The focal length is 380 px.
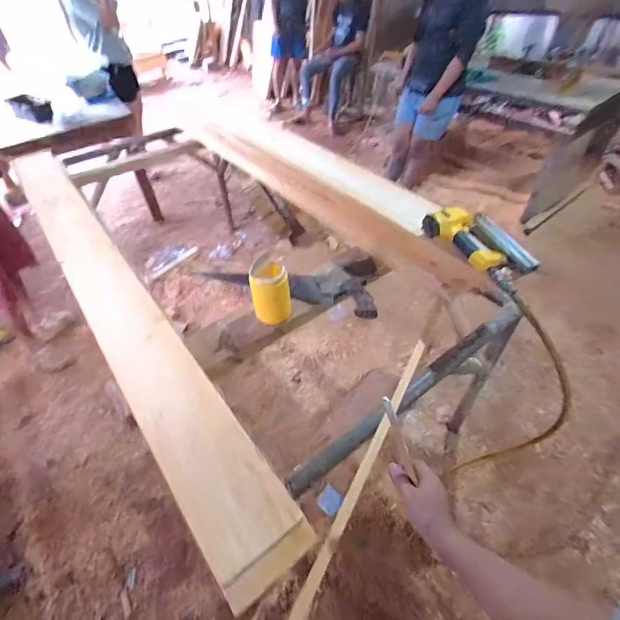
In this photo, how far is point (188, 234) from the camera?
103.51 inches

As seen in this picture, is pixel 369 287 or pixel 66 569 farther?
pixel 369 287

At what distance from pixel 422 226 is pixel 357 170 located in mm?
332

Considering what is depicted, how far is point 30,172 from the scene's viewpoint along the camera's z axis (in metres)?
1.318

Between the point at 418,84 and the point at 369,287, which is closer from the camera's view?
the point at 369,287

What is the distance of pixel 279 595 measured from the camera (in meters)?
1.187

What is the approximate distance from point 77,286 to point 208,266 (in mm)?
1450

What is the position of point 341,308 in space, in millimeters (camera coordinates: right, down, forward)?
(157, -6, 1891)

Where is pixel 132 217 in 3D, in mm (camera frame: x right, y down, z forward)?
(-1220, -640, 2585)

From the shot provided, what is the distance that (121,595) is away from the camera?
1.248 meters

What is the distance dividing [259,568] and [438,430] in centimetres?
118.6

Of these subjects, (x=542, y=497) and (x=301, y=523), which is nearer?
(x=301, y=523)

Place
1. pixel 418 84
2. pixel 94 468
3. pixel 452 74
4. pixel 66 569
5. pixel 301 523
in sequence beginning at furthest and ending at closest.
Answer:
1. pixel 418 84
2. pixel 452 74
3. pixel 94 468
4. pixel 66 569
5. pixel 301 523

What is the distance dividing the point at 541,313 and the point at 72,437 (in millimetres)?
2464

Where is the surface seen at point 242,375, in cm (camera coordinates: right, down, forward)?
(-32.0, 31.2, 179.1)

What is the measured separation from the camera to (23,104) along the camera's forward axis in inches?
83.37

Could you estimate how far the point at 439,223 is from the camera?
872 millimetres

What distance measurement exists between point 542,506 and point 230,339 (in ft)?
4.099

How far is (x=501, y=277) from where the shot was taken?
0.803 m

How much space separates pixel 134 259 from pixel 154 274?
182 mm

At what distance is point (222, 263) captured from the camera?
239.6 centimetres

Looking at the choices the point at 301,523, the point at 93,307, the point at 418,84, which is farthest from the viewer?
the point at 418,84

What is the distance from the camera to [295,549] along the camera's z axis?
568mm
